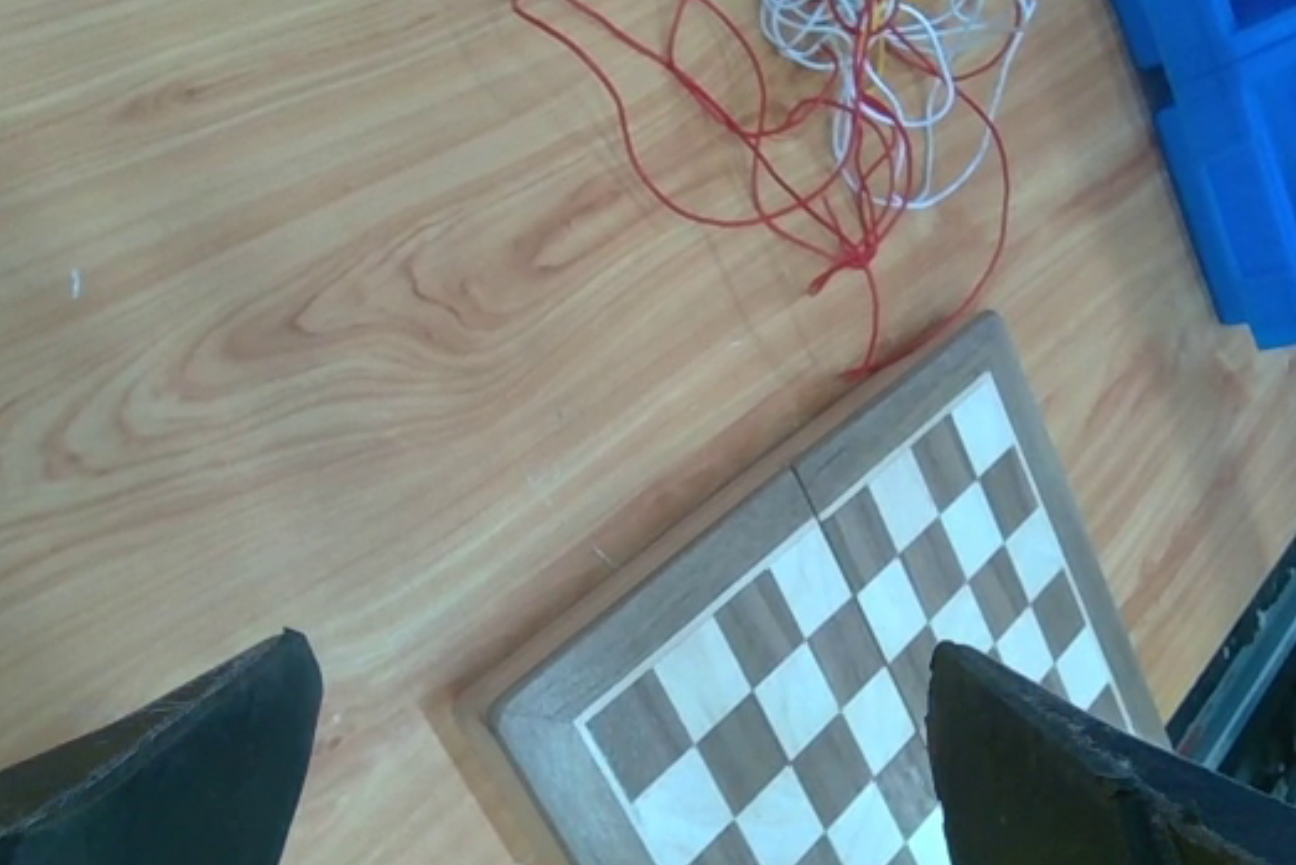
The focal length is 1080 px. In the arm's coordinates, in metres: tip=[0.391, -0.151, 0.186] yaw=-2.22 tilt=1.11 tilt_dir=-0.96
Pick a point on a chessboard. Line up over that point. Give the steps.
Chessboard: pixel (704, 732)
Where the gripper would land: (277, 663)
Gap right in the image ≈ 0.134 m
Gap up in the image ≈ -0.020 m
Image right, in the arm's axes = (cos(yaw), sin(yaw)) = (cos(-2.22), sin(-2.22)) = (-0.605, -0.797)
Image up, in the arm's axes = (-sin(yaw), cos(yaw)) = (0.797, -0.605)
Move = gap right × image right + gap up × image up = 0.134 × (-0.605, -0.797) + (-0.020) × (0.797, -0.605) = (-0.097, -0.095) m
Goal = tip + move = (0.391, -0.151) + (-0.097, -0.095) = (0.294, -0.246) m
Distance to move = √((-0.097)² + (-0.095)²) = 0.136 m
Lined up to begin with (within 0.02 m)? 0.136 ≥ 0.02, so no
